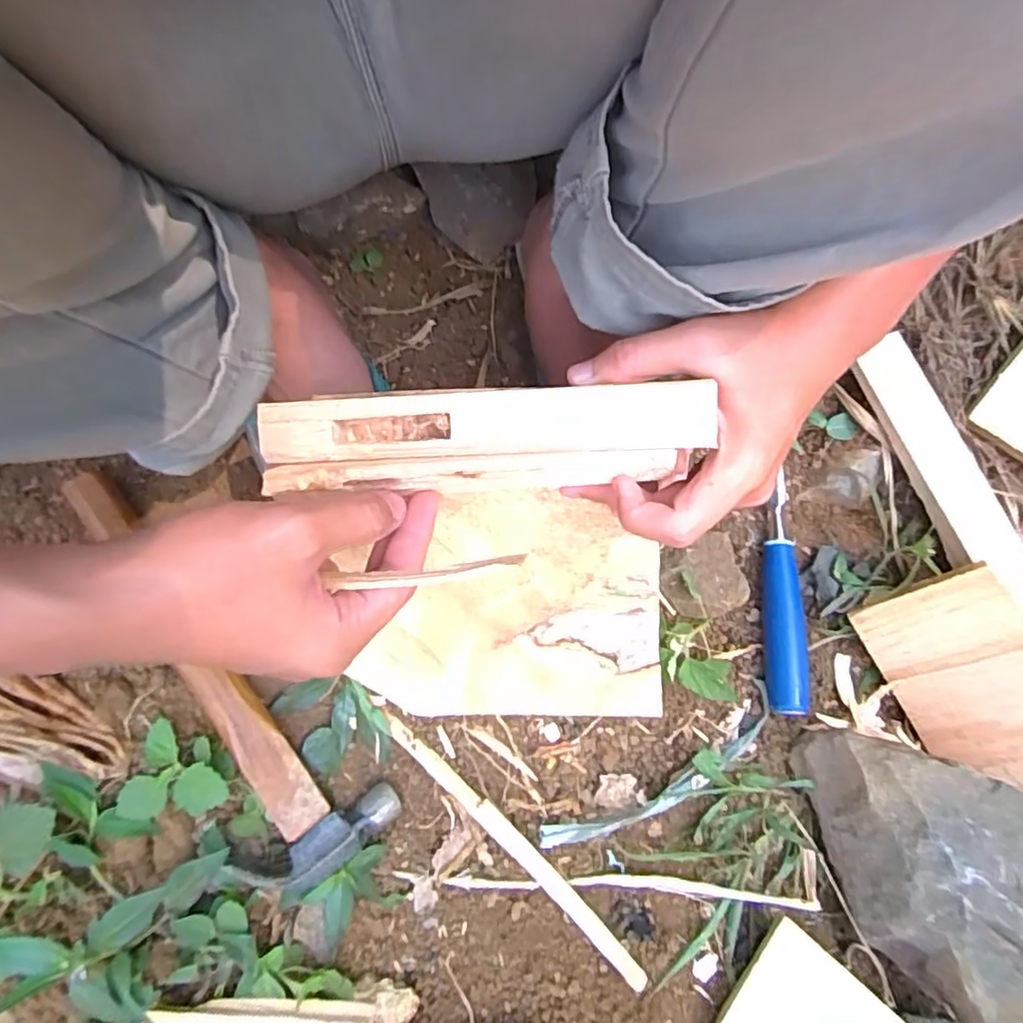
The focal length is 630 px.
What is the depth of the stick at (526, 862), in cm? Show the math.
Edge pixels: (387, 713), (647, 984)
Actual size across the view ~ 22.1 cm
Size in the image = sqrt((647 - 387)**2 + (984 - 713)**2) = 376 px
Distance from the camera = focal length * actual size / size in the image = 630 * 22.1 / 376 = 37.0 cm
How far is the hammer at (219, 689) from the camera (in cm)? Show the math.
Edge pixels: (92, 470), (317, 885)
Actual size across the view ~ 28.6 cm
Size in the image = sqrt((317 - 92)**2 + (885 - 470)**2) = 472 px
Distance from the camera = focal length * actual size / size in the image = 630 * 28.6 / 472 = 38.2 cm
